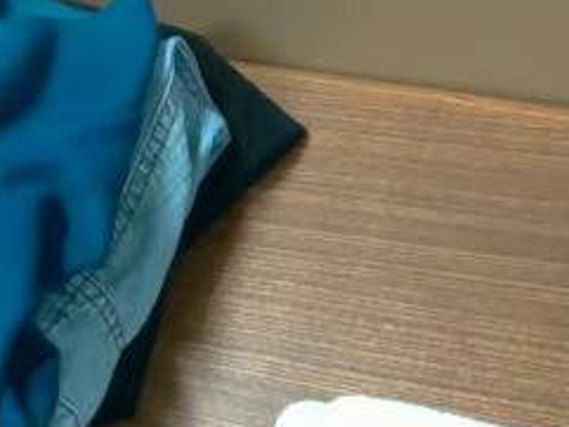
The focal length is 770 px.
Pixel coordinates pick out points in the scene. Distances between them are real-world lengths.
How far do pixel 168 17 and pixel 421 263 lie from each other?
0.22 meters

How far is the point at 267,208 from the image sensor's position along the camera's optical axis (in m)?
0.41

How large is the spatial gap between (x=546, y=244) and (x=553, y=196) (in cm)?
3.0

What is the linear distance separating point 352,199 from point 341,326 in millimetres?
76

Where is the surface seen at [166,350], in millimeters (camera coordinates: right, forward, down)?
(-55, 362, 64)

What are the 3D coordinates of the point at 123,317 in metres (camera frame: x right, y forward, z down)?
(-0.068, 0.330, 0.044)

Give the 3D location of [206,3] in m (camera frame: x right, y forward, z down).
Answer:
(-0.045, 0.452, -0.123)

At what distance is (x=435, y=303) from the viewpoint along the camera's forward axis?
0.35m

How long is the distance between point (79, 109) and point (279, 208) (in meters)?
0.12

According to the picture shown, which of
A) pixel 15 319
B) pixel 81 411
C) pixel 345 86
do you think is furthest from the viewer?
pixel 345 86

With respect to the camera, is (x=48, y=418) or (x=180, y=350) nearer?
(x=48, y=418)

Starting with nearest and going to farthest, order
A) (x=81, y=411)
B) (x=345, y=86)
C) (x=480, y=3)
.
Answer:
(x=81, y=411)
(x=480, y=3)
(x=345, y=86)

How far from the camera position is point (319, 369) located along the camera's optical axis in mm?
344

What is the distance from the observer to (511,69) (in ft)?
1.35

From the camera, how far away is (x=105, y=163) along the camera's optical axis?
12.95 inches

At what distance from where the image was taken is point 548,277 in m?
0.35

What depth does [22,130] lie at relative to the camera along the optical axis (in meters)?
0.33

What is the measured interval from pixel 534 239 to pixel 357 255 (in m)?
0.09

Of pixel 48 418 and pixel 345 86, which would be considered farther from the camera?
pixel 345 86

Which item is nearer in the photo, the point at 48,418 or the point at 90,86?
the point at 48,418

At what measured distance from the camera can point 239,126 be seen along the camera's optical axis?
407mm

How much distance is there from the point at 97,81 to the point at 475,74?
20.4 centimetres

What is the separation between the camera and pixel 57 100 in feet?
1.13
